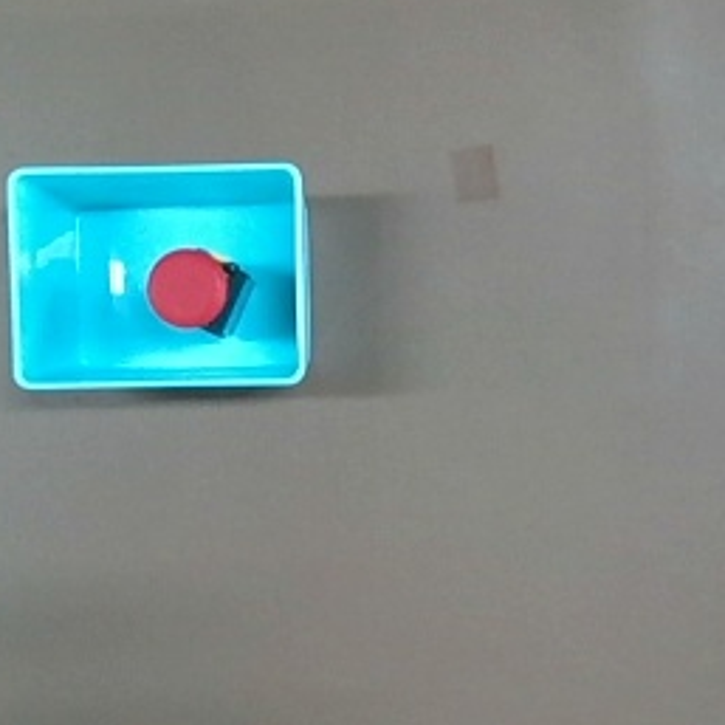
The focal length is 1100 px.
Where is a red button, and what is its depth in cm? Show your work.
Position in the image: (187, 286)
Edge pixels: (148, 287), (229, 287)
Apparent span = 229 - 148 = 81 px
True span: about 3.9 cm
Distance from the camera = focal length * true span / apparent span = 1100 * 3.9 / 81 = 53.0 cm
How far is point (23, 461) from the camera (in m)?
0.606
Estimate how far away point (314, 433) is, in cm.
60.8
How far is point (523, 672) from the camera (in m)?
0.615
